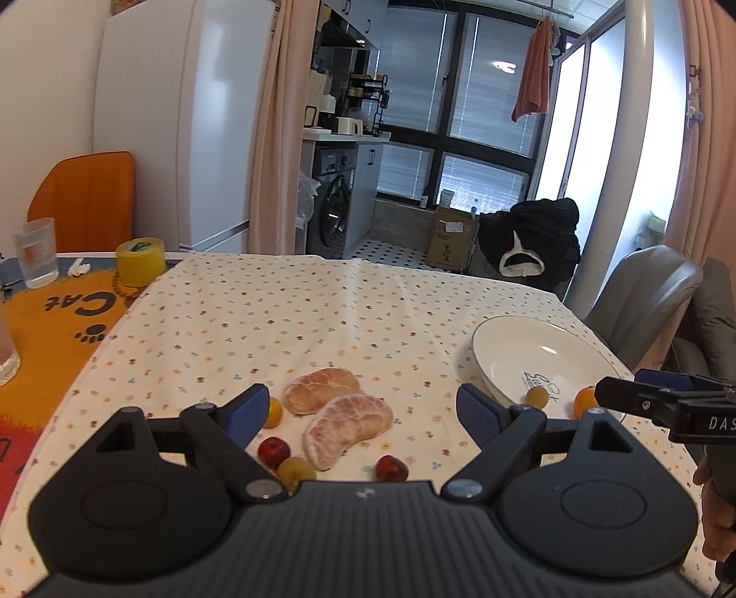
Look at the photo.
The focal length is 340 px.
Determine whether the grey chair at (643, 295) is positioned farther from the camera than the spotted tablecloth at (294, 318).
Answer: yes
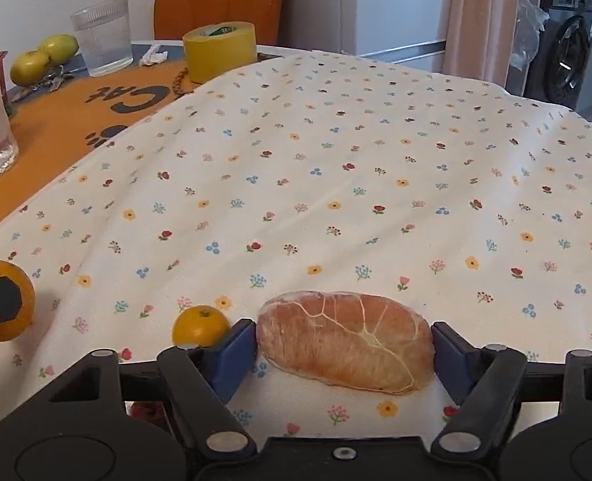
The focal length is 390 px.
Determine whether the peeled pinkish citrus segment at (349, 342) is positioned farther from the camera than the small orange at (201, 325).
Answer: no
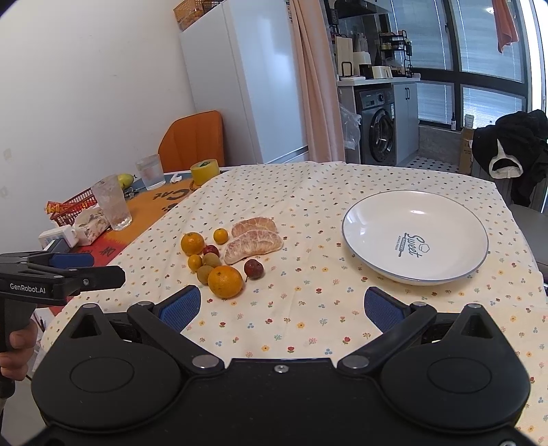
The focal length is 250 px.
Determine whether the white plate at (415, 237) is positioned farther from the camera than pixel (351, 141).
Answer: no
